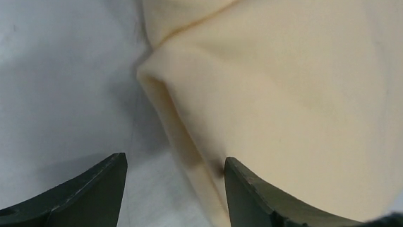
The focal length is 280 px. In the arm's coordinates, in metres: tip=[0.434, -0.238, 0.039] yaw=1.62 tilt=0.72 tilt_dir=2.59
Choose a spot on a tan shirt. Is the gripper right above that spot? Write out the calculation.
Tan shirt: pixel (298, 84)
Where the gripper would land: (159, 148)
Error right in the image ≈ 0.088 m
Error up in the image ≈ 0.037 m
Image right, in the arm's axes = (cos(yaw), sin(yaw)) = (cos(1.62), sin(1.62)) = (-0.049, 0.999)
Image up, in the arm's axes = (-sin(yaw), cos(yaw)) = (-0.999, -0.049)
Move = error right · image right + error up · image up = 0.088 · (-0.049, 0.999) + 0.037 · (-0.999, -0.049) = (-0.041, 0.086) m
Goal = tip + move = (0.434, -0.238) + (-0.041, 0.086) = (0.393, -0.152) m
Length of the move = √((-0.041)² + 0.086²) = 0.095 m
Lined up (within 0.02 m)? 0.095 ≥ 0.02, so no
